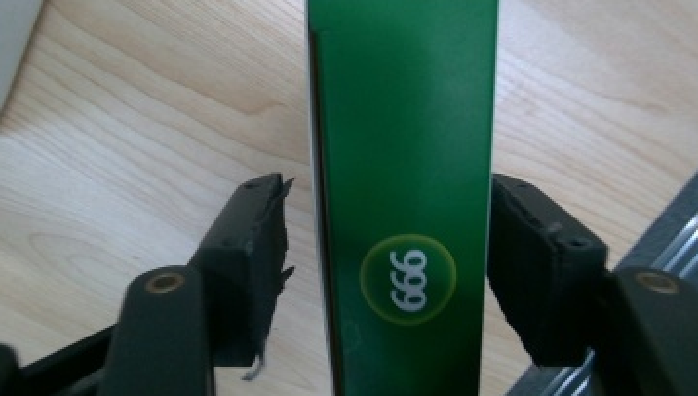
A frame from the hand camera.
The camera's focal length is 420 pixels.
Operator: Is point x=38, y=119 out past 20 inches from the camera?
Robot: No
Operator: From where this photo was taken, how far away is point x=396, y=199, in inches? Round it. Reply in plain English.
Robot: The camera is 3 inches from point x=396, y=199.
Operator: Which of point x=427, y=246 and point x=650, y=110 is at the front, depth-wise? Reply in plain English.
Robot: The closer one is point x=427, y=246.
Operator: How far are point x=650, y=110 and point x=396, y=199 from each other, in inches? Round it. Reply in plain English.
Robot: ~8 inches
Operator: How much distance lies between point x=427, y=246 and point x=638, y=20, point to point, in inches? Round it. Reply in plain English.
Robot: About 7 inches, straight-line.
